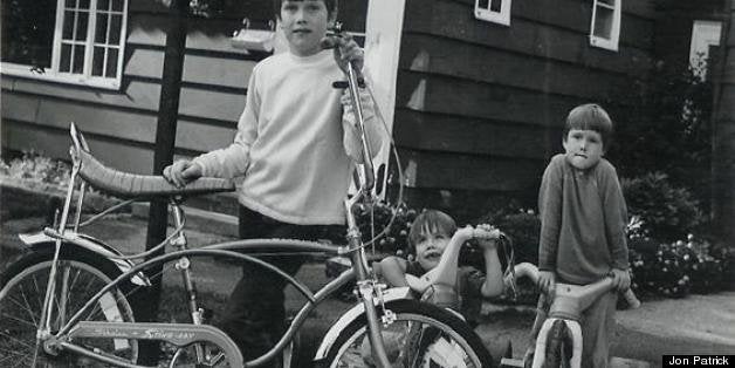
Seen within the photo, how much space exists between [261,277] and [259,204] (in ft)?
0.76

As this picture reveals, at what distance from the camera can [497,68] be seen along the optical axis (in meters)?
3.18

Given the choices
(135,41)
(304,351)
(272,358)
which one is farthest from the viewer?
(135,41)

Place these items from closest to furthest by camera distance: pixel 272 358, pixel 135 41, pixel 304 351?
pixel 272 358
pixel 304 351
pixel 135 41

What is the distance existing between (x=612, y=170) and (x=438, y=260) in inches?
24.7

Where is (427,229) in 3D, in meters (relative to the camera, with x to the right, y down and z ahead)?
(0.20, 0.15, 2.71)

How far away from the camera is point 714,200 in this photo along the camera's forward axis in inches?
119

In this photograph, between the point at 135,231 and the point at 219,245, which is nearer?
the point at 219,245

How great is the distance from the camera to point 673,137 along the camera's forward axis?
128 inches

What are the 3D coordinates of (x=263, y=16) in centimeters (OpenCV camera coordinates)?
(-43, -69, 334)

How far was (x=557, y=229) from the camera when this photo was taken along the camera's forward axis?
256 centimetres

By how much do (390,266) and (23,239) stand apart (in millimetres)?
1186

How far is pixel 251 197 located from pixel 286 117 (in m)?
0.29

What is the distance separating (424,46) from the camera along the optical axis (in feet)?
10.2

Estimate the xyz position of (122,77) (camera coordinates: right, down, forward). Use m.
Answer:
(-1.10, -0.47, 3.62)

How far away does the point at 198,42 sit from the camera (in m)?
3.41

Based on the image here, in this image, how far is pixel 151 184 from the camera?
2514mm

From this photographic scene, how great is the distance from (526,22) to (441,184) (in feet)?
2.28

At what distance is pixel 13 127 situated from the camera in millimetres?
3600

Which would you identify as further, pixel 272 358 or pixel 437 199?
pixel 437 199

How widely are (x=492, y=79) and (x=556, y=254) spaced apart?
887mm

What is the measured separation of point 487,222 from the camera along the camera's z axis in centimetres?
304
